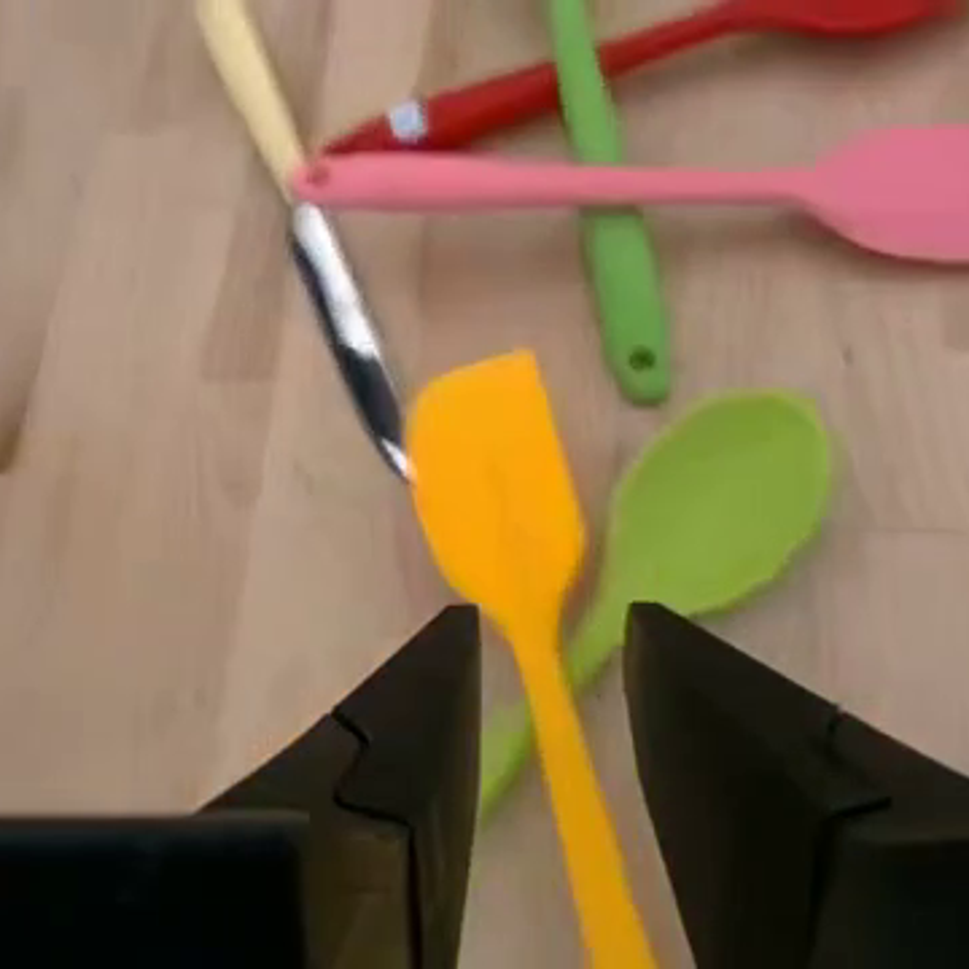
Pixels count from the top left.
> The green spoon at (725, 485) is not as close as the red utensil at (440, 122) to which side edge of the photo, left or right?
A. right
B. left
B.
> Someone meant to say 'the right one' of the green spoon at (725, 485) and the red utensil at (440, 122), as the camera sees them, but said 'the left one' by mistake. Which did they intend, the red utensil at (440, 122) or the green spoon at (725, 485)?
A. the green spoon
B. the red utensil
A.
> If you scatter-plot the objects' pixel coordinates on matplotlib's default y-up axes without inverting them, which of the green spoon at (725, 485) or the red utensil at (440, 122) is plotted lower?
A. the green spoon
B. the red utensil
B.
